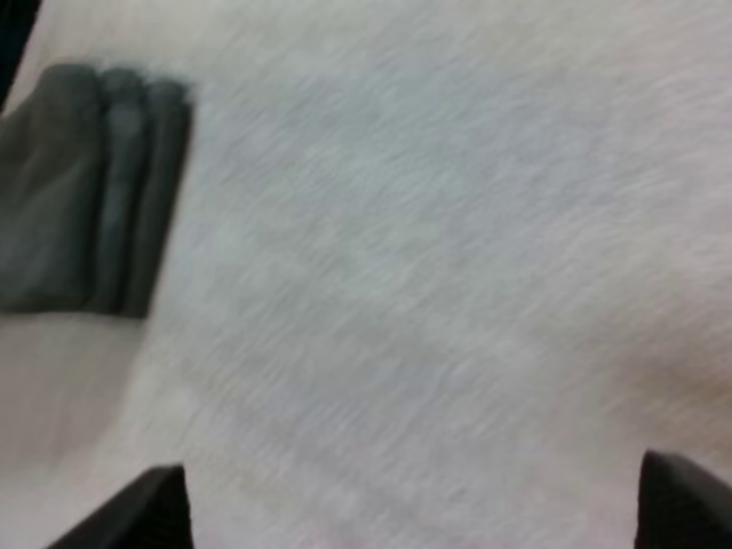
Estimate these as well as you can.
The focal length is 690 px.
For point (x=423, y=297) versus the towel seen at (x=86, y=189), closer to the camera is point (x=423, y=297).
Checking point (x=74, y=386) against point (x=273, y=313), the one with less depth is point (x=273, y=313).
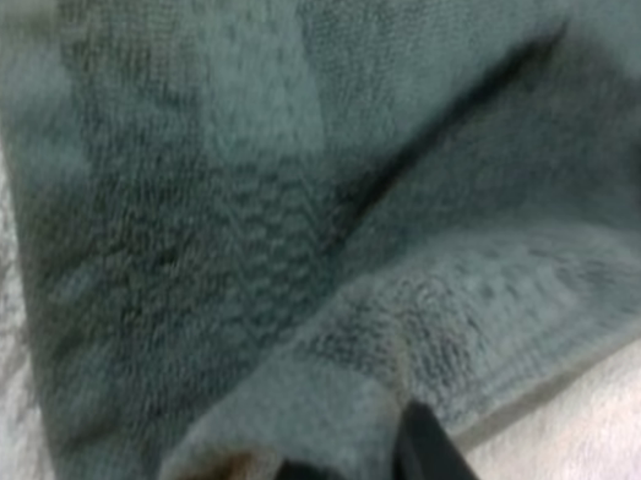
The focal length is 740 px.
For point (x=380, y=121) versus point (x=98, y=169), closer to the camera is point (x=98, y=169).
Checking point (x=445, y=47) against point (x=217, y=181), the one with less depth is point (x=217, y=181).
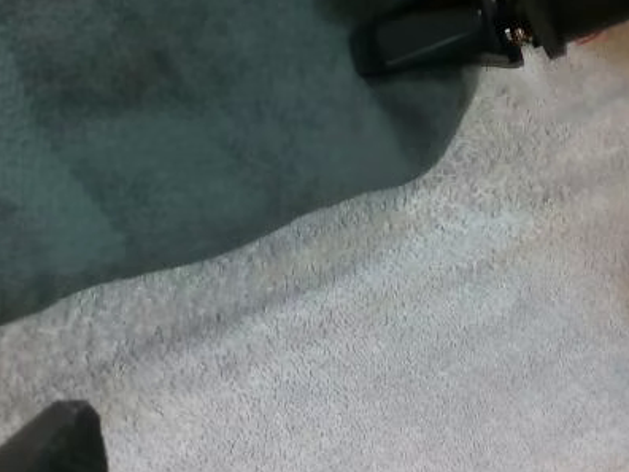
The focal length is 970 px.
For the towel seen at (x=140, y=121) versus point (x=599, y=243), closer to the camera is the towel seen at (x=140, y=121).
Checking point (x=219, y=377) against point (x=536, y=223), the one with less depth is point (x=219, y=377).
